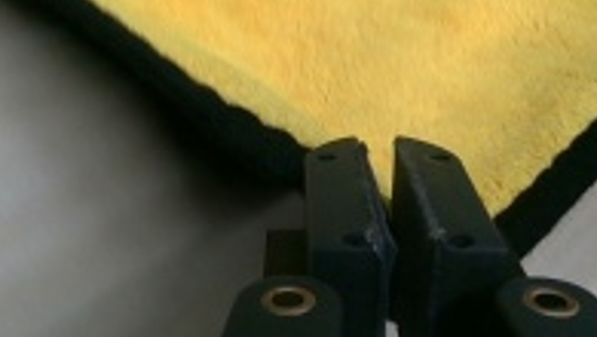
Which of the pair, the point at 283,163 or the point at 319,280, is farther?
the point at 283,163

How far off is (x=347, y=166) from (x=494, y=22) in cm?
14.5

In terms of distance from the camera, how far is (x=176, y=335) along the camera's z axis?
14.5 centimetres

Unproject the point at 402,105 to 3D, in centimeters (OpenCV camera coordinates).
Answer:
(3.0, -1.8, 19.2)

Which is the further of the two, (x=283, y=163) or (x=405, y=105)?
(x=405, y=105)

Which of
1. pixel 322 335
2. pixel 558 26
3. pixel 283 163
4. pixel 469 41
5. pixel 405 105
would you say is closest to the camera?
pixel 322 335

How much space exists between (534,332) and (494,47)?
167mm

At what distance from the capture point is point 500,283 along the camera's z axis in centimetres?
7.7

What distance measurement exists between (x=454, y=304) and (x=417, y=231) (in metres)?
0.011

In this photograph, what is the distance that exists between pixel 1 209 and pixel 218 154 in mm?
53

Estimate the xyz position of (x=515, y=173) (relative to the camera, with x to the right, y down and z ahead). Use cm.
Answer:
(6.2, 0.1, 18.8)

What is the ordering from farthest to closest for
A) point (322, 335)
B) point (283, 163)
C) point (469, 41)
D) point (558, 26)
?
point (558, 26)
point (469, 41)
point (283, 163)
point (322, 335)

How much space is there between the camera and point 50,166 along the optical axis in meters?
0.157

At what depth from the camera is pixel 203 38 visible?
186 mm

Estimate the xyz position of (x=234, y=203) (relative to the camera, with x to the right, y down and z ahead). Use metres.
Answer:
(-0.016, 0.009, 0.166)

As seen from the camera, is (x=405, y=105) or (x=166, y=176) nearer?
(x=166, y=176)

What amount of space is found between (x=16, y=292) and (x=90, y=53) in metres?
0.067

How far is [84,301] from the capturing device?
14.3cm

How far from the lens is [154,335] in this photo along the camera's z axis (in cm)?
14.4

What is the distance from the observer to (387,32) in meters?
0.207

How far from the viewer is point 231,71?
17.9 cm

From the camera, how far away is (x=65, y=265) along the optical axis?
0.146 metres

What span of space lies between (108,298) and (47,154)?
39 mm
